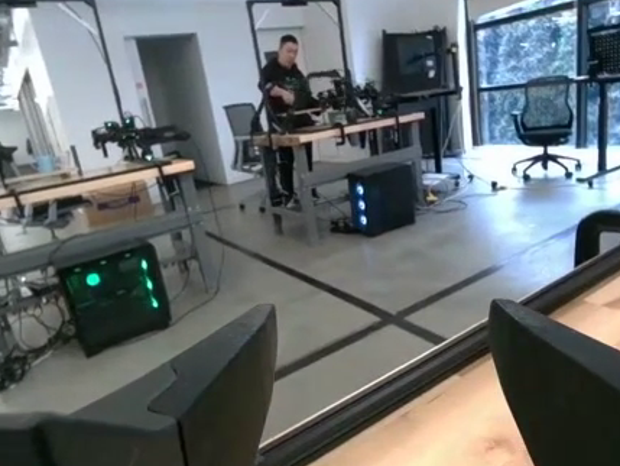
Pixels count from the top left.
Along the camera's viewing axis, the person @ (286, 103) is 3637 millimeters out.
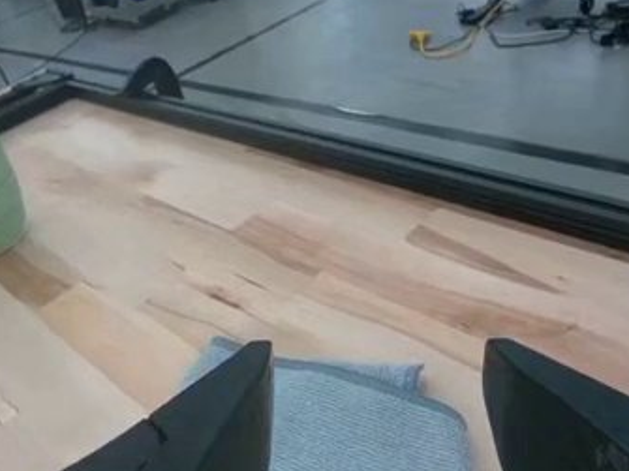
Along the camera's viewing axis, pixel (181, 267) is 413 millimeters out.
